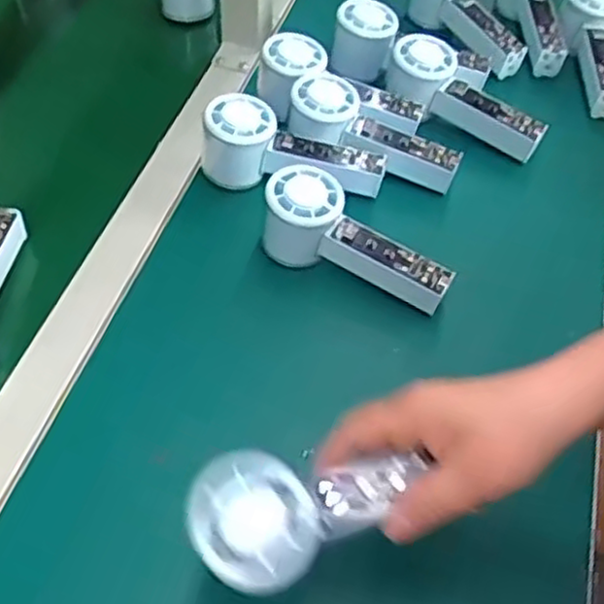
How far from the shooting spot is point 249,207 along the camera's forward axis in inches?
22.60

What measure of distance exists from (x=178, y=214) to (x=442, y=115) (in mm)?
277

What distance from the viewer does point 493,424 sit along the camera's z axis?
370 millimetres

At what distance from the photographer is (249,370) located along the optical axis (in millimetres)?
534

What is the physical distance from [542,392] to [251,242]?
0.27m

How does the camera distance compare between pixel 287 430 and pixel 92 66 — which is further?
pixel 92 66

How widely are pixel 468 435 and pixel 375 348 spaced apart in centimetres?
19.4

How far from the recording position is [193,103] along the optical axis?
71.1 centimetres

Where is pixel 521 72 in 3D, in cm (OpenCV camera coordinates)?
(22.8, -23.8, 76.4)

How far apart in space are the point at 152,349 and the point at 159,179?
18.7 centimetres

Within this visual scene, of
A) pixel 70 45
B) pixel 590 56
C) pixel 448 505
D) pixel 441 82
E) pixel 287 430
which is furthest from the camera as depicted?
pixel 70 45

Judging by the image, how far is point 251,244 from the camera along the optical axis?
0.57 m

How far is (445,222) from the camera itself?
0.66m

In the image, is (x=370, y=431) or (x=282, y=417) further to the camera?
(x=282, y=417)

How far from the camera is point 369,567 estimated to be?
1.466 feet

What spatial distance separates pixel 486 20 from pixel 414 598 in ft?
1.92

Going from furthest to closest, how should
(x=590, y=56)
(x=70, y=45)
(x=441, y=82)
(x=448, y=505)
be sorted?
1. (x=70, y=45)
2. (x=590, y=56)
3. (x=441, y=82)
4. (x=448, y=505)

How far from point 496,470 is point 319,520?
9.1 cm

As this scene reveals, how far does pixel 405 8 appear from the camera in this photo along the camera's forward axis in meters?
0.80

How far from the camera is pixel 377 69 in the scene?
0.73 m

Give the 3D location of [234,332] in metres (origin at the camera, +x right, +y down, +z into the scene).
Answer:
(-0.050, 0.023, 0.541)

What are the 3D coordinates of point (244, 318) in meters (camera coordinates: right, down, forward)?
(-0.043, 0.012, 0.547)

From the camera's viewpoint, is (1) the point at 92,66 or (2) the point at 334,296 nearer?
(2) the point at 334,296
